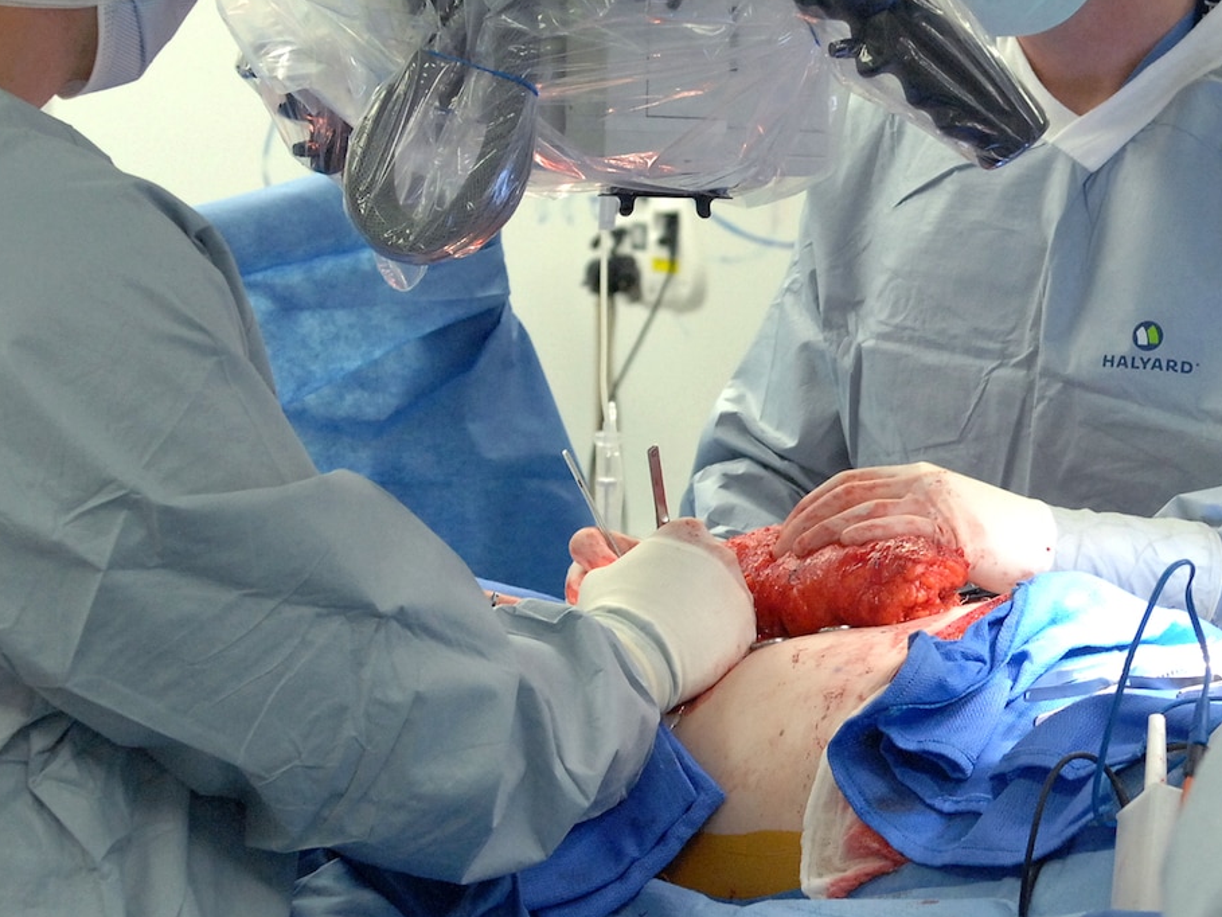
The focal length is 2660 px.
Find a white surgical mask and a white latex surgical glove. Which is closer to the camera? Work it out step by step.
White surgical mask: pixel (116, 7), depth ~ 131.8 cm
White latex surgical glove: pixel (929, 514), depth ~ 153.9 cm
Comparison: 131.8 < 153.9
Closer: white surgical mask
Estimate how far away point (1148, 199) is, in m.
1.713
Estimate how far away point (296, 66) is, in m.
1.307
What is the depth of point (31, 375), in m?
1.150
